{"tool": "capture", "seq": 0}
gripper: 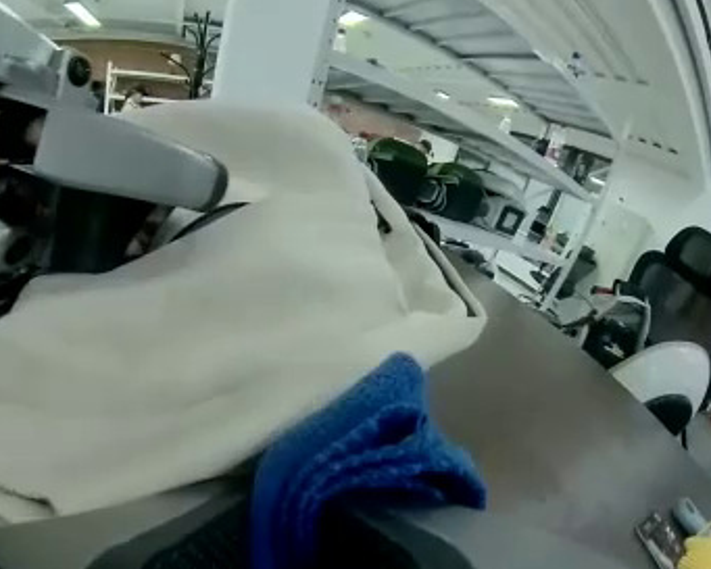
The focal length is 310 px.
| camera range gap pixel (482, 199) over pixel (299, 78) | 0.84 metres. |
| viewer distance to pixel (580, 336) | 0.82 metres. |
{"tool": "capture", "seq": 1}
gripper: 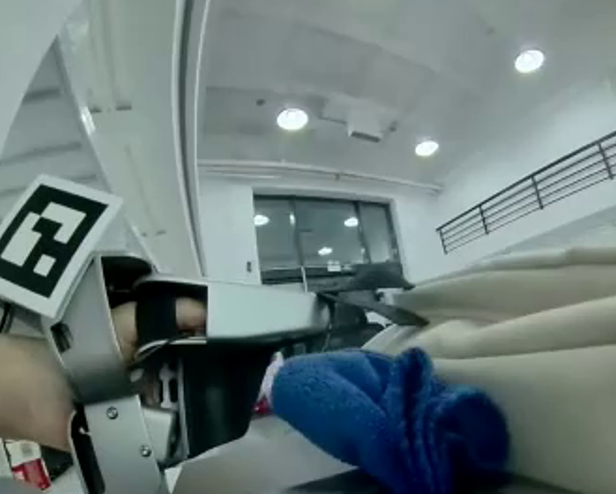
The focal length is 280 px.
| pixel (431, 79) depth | 5.13 metres. |
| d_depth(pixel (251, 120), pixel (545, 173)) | 1.64 metres. |
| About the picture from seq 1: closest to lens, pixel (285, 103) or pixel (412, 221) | Pixel (285, 103). |
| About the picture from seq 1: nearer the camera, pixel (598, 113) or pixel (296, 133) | Pixel (598, 113). |
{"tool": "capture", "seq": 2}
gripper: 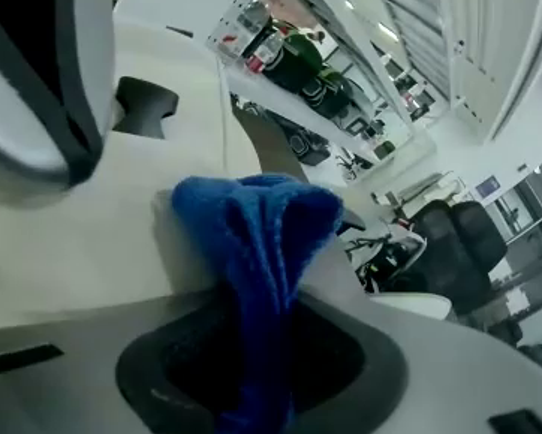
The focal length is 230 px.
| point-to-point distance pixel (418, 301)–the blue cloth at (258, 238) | 0.76 metres. |
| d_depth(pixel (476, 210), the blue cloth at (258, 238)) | 0.77 metres. |
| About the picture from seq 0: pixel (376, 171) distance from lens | 1.23 metres. |
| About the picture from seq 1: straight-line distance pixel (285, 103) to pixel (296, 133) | 0.66 metres. |
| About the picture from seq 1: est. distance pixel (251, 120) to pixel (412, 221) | 4.25 metres. |
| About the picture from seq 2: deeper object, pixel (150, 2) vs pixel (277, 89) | Pixel (277, 89). |
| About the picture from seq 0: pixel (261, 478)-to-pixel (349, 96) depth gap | 1.32 metres. |
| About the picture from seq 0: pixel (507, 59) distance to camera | 1.35 metres. |
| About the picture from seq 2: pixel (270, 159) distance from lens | 0.49 metres. |
